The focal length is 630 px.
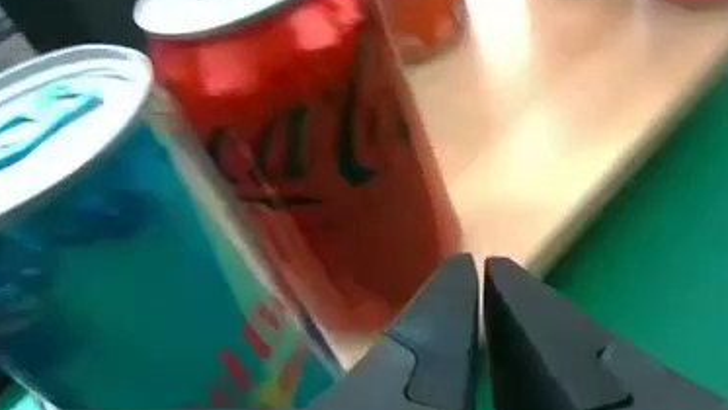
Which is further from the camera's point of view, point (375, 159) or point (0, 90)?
point (375, 159)

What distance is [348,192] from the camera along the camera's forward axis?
0.175m

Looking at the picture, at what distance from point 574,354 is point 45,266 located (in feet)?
0.264

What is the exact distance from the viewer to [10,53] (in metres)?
2.838

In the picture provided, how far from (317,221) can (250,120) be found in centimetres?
3.8

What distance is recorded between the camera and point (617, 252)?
26.6 centimetres

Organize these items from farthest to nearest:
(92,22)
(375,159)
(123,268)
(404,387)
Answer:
1. (92,22)
2. (375,159)
3. (123,268)
4. (404,387)

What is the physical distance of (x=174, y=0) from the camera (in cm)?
16.5

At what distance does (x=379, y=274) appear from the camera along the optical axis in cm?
19.9

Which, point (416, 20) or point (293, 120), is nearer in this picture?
point (293, 120)

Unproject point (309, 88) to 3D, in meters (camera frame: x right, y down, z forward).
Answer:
(-0.013, -0.028, 0.153)

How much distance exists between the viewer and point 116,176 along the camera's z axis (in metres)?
0.104

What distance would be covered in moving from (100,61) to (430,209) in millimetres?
108

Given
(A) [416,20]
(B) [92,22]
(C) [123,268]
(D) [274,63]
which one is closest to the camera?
(C) [123,268]

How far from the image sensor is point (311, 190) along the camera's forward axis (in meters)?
0.173

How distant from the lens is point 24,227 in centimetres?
9.9

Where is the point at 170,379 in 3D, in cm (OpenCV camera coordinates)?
(-3.6, 3.2, 12.3)

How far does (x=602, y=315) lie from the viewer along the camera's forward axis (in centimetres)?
24.8

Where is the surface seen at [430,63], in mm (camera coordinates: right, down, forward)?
(36, -76, 334)

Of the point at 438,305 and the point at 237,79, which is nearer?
the point at 438,305

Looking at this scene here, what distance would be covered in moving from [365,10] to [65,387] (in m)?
0.105

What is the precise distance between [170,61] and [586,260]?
0.625 ft

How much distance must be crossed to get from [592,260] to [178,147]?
202mm
